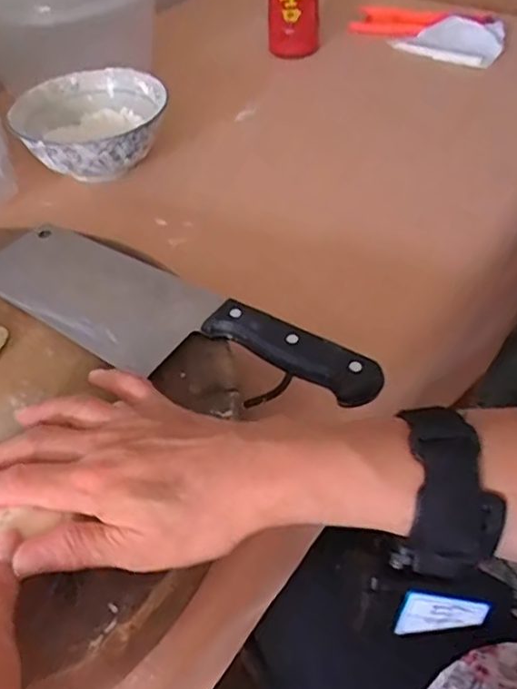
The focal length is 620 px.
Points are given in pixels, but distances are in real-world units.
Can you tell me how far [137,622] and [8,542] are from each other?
0.068 metres

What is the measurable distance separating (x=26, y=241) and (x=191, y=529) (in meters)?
0.297

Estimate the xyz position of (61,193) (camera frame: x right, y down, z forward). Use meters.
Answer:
(-0.190, -0.145, 0.586)

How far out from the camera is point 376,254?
660 millimetres

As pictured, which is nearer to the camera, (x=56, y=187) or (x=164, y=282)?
(x=164, y=282)

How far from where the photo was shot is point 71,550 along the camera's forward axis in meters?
0.266

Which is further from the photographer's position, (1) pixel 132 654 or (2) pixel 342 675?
(2) pixel 342 675

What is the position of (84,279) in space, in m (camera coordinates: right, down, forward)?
(-0.121, -0.045, 0.423)

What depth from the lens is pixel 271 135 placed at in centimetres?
58.0

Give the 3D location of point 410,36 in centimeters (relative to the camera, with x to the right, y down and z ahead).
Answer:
(18.4, -37.7, 77.8)

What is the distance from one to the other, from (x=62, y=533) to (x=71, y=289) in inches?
7.74

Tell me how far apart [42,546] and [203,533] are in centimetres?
7.0

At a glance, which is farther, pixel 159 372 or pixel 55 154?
pixel 55 154

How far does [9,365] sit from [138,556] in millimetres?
175

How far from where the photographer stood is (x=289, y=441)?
0.276 m

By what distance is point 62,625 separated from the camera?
0.897 feet

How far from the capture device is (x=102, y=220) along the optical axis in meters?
0.553

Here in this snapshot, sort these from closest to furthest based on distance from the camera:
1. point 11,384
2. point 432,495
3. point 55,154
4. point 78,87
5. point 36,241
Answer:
point 432,495
point 11,384
point 36,241
point 55,154
point 78,87

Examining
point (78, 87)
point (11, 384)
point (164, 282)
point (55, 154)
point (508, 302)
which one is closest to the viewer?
point (11, 384)

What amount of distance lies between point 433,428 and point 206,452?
0.099 m

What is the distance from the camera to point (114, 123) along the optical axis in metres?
0.633

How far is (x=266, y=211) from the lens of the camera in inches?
22.45

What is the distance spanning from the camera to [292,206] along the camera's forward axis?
0.588 meters
